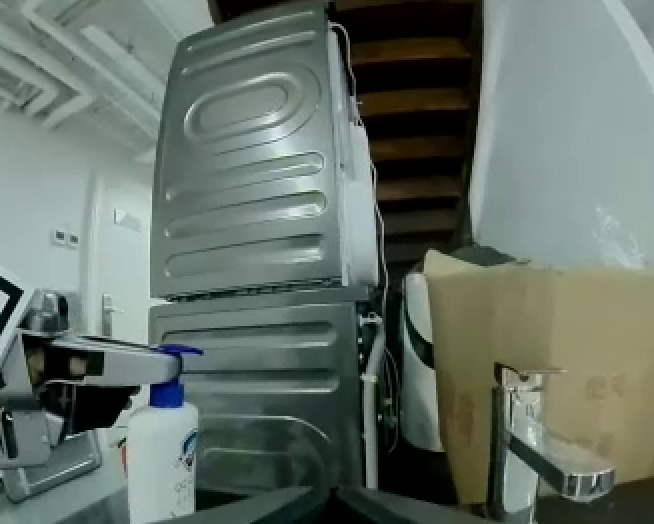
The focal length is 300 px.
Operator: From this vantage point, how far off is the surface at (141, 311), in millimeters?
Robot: Around 2267 millimeters.
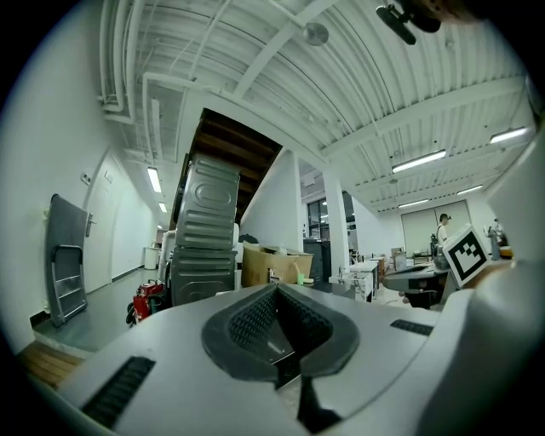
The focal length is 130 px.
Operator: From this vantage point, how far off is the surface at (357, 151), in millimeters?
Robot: Around 1990 millimeters.
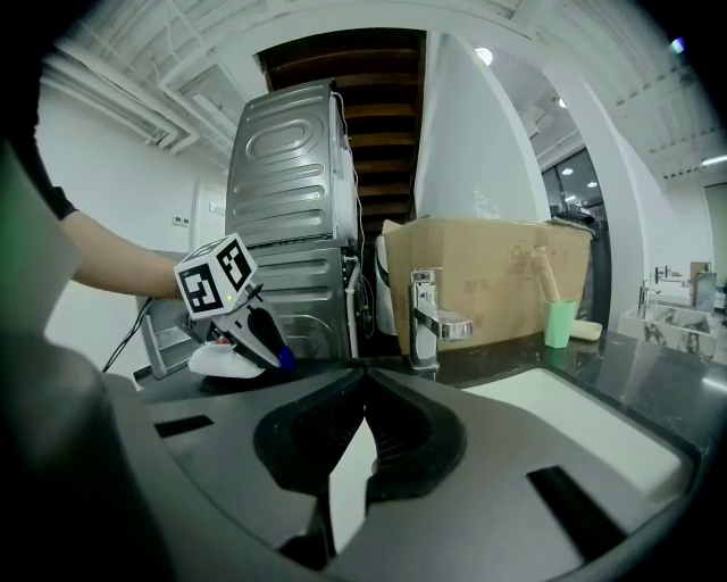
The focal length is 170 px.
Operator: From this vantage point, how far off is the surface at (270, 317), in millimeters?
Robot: Around 264 millimeters.
